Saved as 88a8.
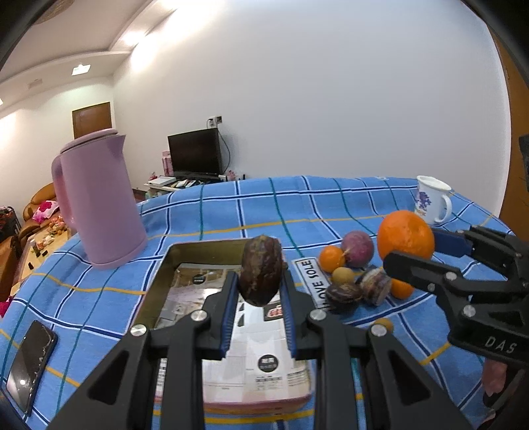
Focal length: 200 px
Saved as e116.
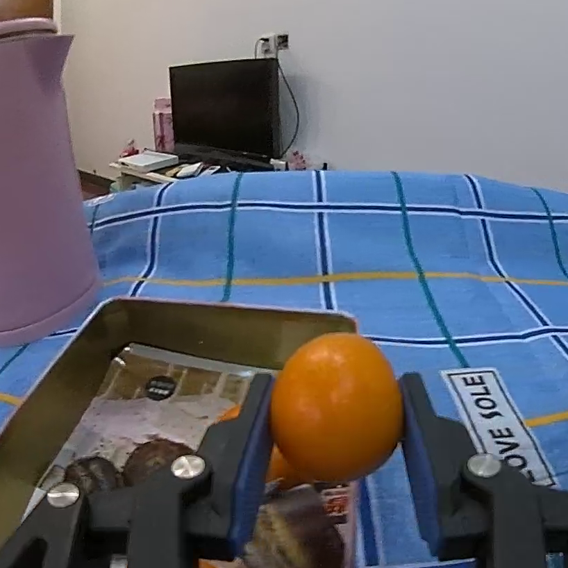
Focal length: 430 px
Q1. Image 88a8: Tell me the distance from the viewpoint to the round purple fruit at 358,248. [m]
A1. 0.243 m, roughly.

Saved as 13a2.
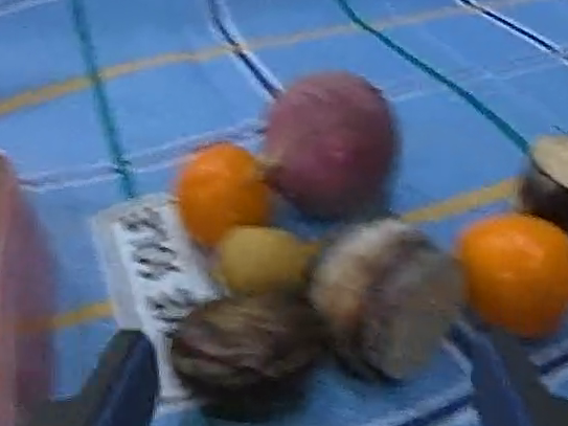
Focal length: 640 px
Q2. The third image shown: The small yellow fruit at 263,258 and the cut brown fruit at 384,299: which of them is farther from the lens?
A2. It would be the small yellow fruit.

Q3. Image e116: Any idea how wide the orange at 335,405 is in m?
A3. 0.033 m

